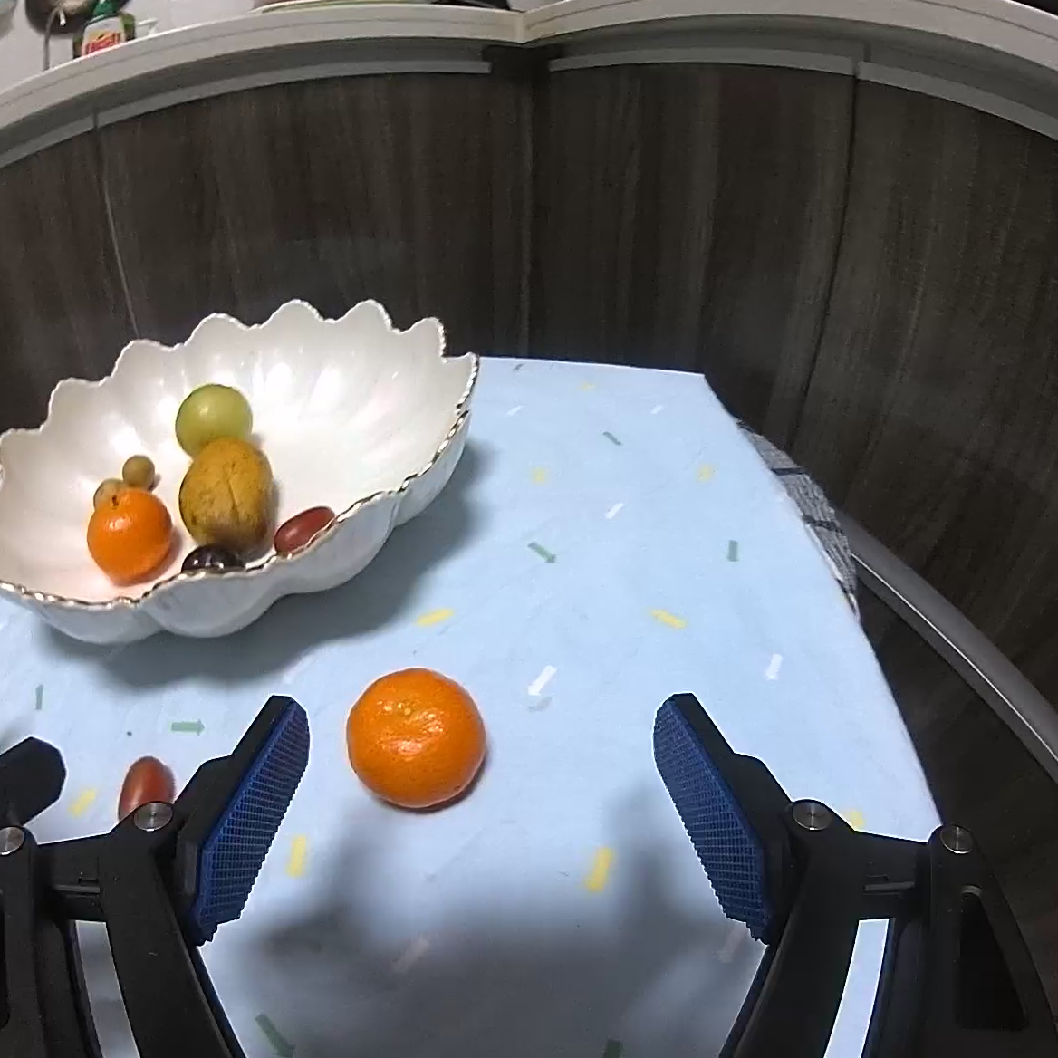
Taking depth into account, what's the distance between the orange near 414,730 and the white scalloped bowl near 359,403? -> about 0.239 metres
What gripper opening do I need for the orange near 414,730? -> about 0.043 metres
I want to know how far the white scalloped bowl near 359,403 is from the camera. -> about 0.338 metres
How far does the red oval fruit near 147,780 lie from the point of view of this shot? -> about 0.159 metres
